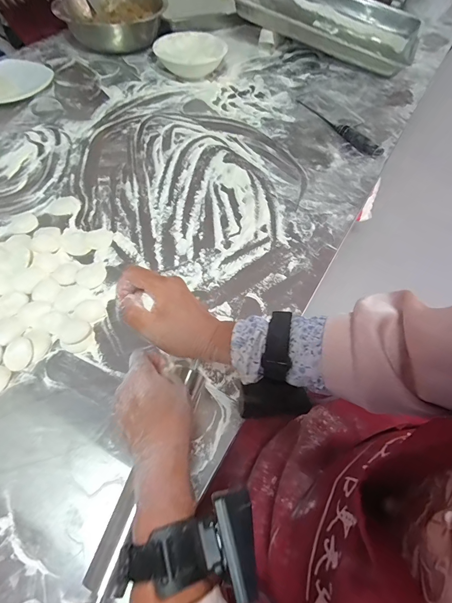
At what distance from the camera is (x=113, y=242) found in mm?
535

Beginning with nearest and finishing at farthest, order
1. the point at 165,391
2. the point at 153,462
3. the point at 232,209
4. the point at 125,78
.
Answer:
the point at 153,462
the point at 165,391
the point at 232,209
the point at 125,78

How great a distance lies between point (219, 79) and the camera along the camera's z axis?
0.835 metres

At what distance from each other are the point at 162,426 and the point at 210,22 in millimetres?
1189

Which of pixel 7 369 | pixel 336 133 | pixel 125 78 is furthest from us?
pixel 125 78

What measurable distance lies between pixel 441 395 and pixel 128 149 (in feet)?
2.192

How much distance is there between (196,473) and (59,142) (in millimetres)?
682

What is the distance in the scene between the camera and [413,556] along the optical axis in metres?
0.182

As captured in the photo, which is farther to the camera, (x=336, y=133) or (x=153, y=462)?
(x=336, y=133)

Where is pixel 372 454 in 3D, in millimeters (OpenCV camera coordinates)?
(156, 162, 347)

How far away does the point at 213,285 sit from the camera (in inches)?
19.25

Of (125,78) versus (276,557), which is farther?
(125,78)

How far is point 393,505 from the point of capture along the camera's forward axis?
0.714 feet

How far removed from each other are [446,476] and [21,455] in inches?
15.67

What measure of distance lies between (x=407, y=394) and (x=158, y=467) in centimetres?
20.4

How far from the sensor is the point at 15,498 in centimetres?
34.9

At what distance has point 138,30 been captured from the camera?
0.879 m

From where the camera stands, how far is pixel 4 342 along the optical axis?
0.434 m

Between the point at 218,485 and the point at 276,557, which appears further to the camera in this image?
the point at 218,485

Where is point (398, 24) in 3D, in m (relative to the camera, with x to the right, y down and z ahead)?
(0.556, -0.890, 1.034)

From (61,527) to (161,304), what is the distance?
24.3 cm

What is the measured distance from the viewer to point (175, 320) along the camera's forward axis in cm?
31.1

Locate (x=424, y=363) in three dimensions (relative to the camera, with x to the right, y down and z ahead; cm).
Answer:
(14.8, 4.6, 24.1)
